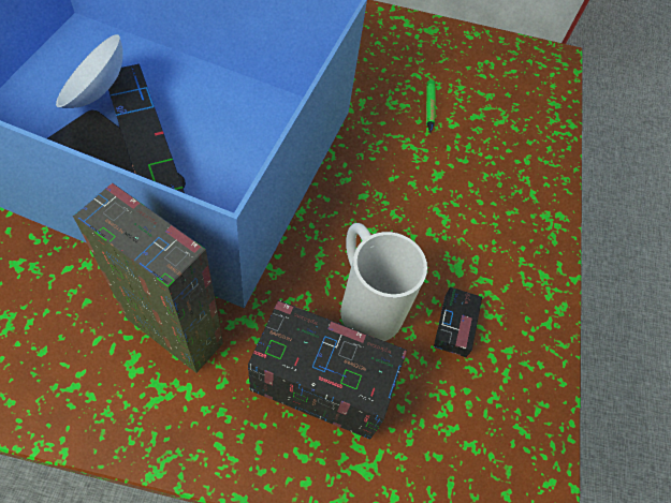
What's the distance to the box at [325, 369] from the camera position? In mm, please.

about 508 millimetres

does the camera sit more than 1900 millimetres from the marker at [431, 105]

no

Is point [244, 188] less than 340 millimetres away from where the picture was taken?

no

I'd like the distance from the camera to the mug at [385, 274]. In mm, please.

about 609 millimetres

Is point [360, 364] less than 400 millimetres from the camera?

no

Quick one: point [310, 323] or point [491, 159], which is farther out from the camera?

point [491, 159]

